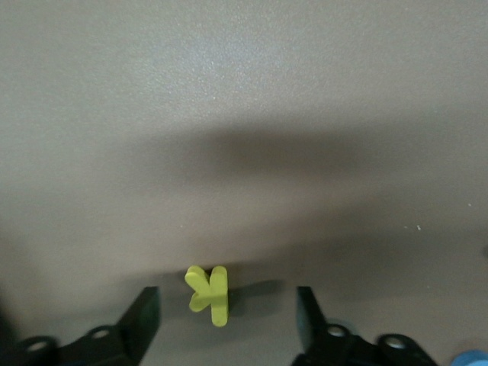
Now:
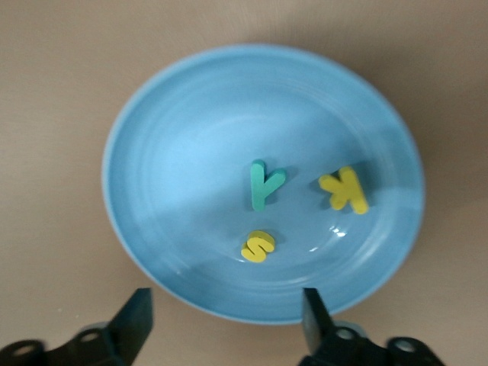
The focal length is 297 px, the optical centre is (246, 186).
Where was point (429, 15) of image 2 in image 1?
[9, 195]
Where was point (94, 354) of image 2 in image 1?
on the gripper
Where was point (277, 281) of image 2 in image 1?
out of view
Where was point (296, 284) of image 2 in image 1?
out of view
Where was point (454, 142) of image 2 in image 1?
[58, 315]
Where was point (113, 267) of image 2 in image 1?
out of view
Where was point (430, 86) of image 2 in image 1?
[23, 257]
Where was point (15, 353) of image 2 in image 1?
on the gripper
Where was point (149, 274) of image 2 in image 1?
out of view
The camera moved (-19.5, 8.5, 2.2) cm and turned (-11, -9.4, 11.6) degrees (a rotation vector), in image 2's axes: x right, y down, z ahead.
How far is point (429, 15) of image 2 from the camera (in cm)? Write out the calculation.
Same point in image 1: (9, 195)
Lens distortion: small
Corrected for the turn = (9, 195) rotated by (11, 9.4, -11.6) degrees = (81, 178)
Disparity in x = 81 - 429 = -348 px
Pixels from centre = 81 - 246 = -165 px
Depth = (focal length * move right - pixels from centre * move ahead) / disparity = (297 * (-19.5) - (-165) * 2.2) / (-348) = (-5791.5 - (-363)) / (-348) = -5428.5 / (-348) = 15.6 cm
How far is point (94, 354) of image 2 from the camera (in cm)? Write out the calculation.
Same point in image 1: it moves with the camera, so can't triangulate
Depth by eye ≈ 9.6 cm
